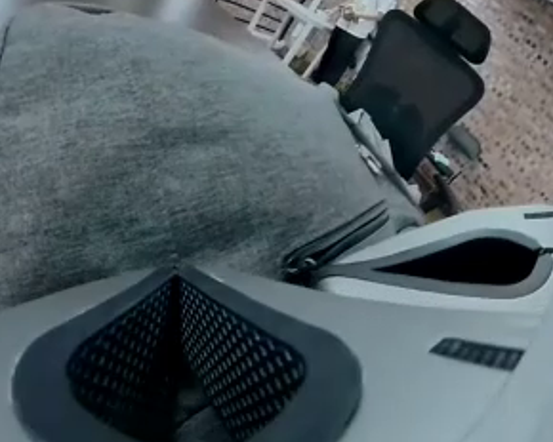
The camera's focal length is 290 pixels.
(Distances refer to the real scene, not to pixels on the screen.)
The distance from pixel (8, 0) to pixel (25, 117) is 39.6 centimetres.
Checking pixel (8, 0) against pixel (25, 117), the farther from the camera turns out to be pixel (8, 0).
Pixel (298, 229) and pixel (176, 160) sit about 6.6 centimetres from each other.
